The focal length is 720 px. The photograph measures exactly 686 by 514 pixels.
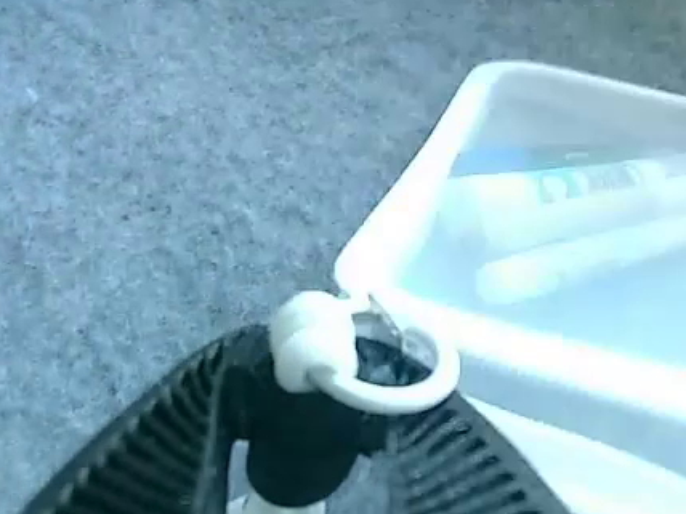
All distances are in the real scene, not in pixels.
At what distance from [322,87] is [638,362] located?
0.512 ft

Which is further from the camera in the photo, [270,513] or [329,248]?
[329,248]

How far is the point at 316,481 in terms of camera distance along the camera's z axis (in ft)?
0.39

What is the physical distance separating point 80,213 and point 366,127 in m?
0.11

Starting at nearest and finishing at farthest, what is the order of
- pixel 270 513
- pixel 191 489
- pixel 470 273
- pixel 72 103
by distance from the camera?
pixel 191 489 → pixel 270 513 → pixel 470 273 → pixel 72 103

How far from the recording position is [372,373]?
0.12 metres

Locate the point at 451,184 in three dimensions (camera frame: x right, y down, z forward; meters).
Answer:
(0.038, -0.026, 0.254)

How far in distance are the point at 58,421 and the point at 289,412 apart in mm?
117

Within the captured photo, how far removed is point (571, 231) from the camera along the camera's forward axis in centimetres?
25.2

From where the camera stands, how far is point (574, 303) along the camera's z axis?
23.4cm

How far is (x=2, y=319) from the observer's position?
0.721 feet

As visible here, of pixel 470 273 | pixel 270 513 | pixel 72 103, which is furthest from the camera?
pixel 72 103

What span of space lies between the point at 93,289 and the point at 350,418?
14.1 cm

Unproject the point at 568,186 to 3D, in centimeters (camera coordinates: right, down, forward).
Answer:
(8.2, -2.6, 26.2)

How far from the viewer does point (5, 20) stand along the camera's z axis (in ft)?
0.96

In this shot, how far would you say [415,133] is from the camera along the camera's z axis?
0.921 feet

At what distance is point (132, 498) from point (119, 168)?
0.614ft

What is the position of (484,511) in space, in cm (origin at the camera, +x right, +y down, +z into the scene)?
(1.7, 3.0, 8.8)

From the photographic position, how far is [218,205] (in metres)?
0.25

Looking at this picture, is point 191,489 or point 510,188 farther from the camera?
point 510,188

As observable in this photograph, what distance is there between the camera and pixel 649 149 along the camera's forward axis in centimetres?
27.5

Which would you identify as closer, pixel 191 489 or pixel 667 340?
pixel 191 489

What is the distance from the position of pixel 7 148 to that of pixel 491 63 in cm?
19.6
